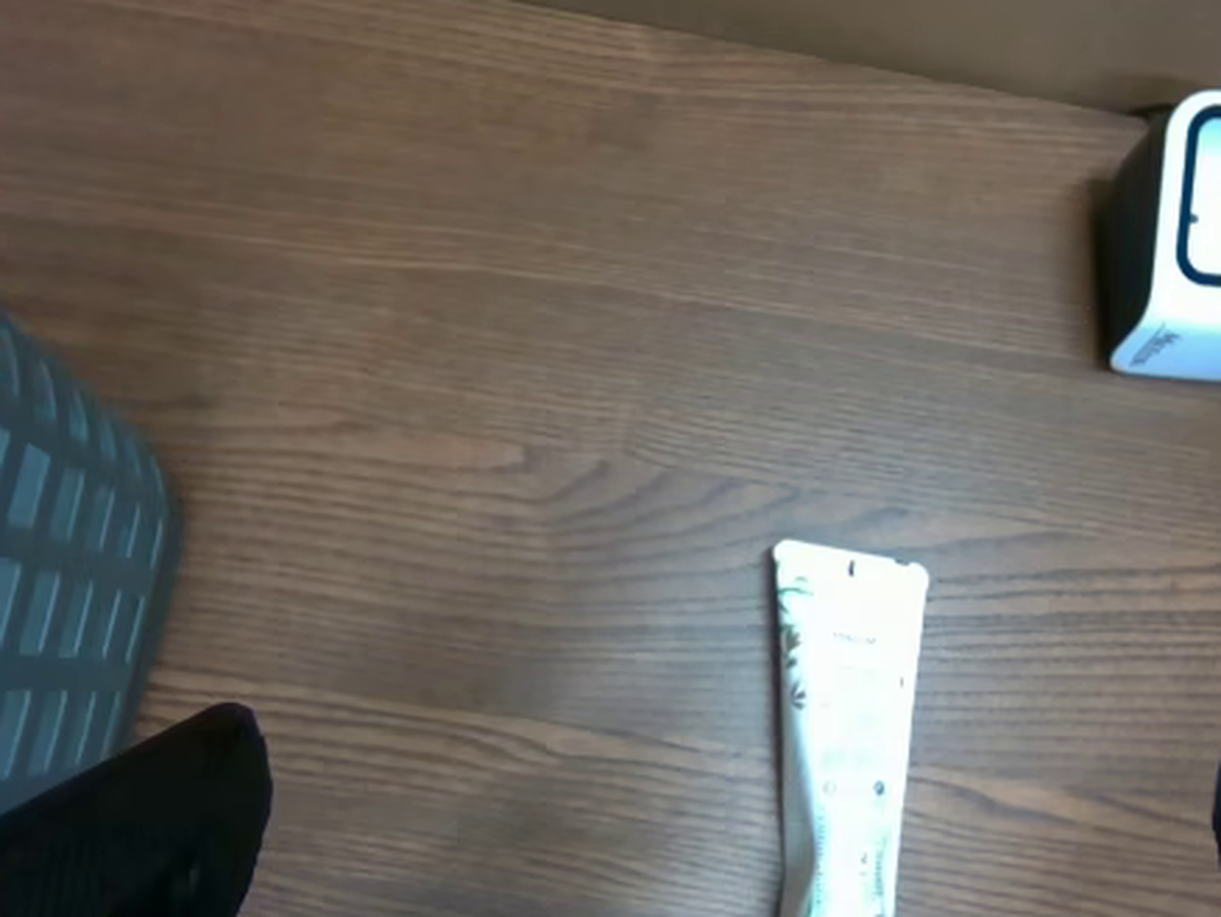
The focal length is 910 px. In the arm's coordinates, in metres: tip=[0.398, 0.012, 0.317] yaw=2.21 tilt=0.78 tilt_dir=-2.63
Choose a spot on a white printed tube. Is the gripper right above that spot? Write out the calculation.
White printed tube: pixel (851, 592)
Where the gripper would land: (634, 736)
Error right in the image ≈ 0.096 m
Error up in the image ≈ 0.064 m
Image right, in the arm's axes = (cos(yaw), sin(yaw)) = (cos(2.21), sin(2.21)) = (-0.597, 0.803)
Image up, in the arm's axes = (-sin(yaw), cos(yaw)) = (-0.803, -0.597)
Move = error right · image right + error up · image up = 0.096 · (-0.597, 0.803) + 0.064 · (-0.803, -0.597) = (-0.109, 0.039) m
New position = tip + move = (0.398, 0.012) + (-0.109, 0.039) = (0.289, 0.051) m
Distance to move = √((-0.109)² + 0.039²) = 0.116 m
Lined up (within 0.02 m)? 0.116 ≥ 0.02, so no
